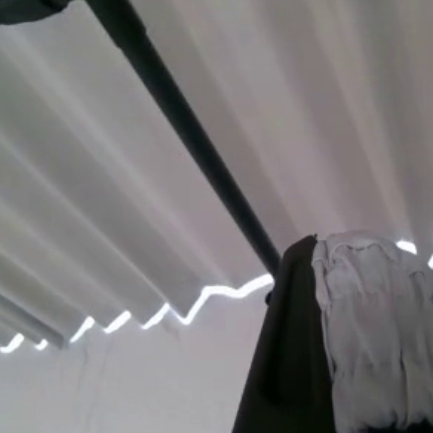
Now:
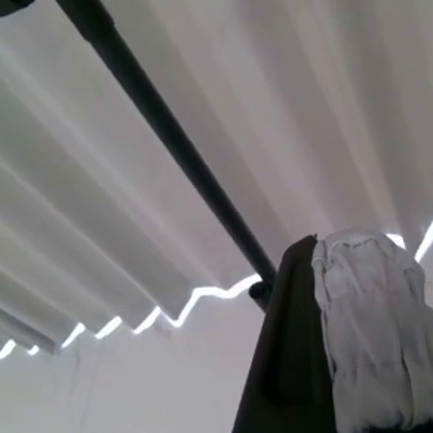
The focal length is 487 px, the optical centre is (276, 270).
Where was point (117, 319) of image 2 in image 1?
[127, 314]
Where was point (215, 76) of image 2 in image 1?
[234, 77]
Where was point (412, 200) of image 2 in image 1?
[427, 208]
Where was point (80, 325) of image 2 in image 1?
[90, 319]
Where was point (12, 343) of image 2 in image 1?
[20, 336]
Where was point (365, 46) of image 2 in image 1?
[386, 52]
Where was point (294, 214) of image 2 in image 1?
[308, 216]
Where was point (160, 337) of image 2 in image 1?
[169, 335]
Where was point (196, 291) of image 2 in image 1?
[206, 289]
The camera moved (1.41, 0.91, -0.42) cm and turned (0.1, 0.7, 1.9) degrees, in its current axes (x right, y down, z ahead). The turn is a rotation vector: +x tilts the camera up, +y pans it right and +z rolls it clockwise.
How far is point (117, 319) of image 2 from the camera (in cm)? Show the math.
Match in image 1: (127, 314)
Lens distortion: small
Corrected for the turn = (127, 314) rotated by (-0.1, -0.7, -1.9) degrees = (122, 320)
Disparity in x = 122 − 117 = 5 px, too small to triangulate
Depth by eye ≈ 175.7 cm
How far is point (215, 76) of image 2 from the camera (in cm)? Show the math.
Match in image 1: (234, 77)
Lens distortion: small
Corrected for the turn = (234, 77) rotated by (-0.1, -0.7, -1.9) degrees = (222, 79)
Disparity in x = 222 − 215 = 7 px, too small to triangulate
Depth by eye ≈ 104.2 cm
